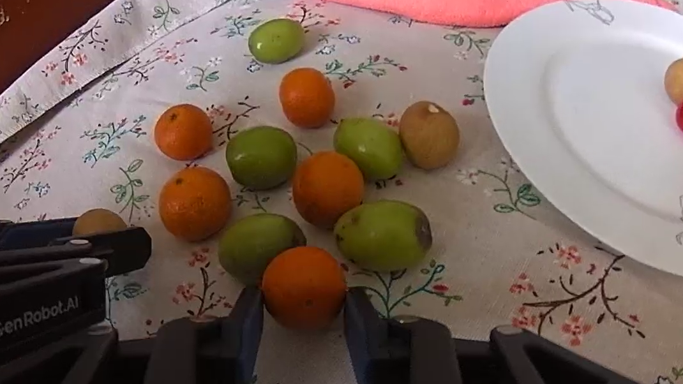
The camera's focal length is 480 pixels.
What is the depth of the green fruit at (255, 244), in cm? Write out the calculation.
Real size: about 3.4 cm
Edges: (226, 270), (288, 217)
Size in pixels = sqrt((288 - 226)^2 + (270 - 217)^2) = 82 px
Depth = focal length * real size / size in pixels = 480 * 3.4 / 82 = 19.9 cm
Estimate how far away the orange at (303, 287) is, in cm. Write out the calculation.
Real size: about 2.6 cm
Edges: (297, 247), (310, 329)
Size in pixels = sqrt((310 - 297)^2 + (329 - 247)^2) = 83 px
Depth = focal length * real size / size in pixels = 480 * 2.6 / 83 = 15.0 cm
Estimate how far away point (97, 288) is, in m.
0.13
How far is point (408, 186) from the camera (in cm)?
21.3
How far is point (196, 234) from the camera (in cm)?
21.3
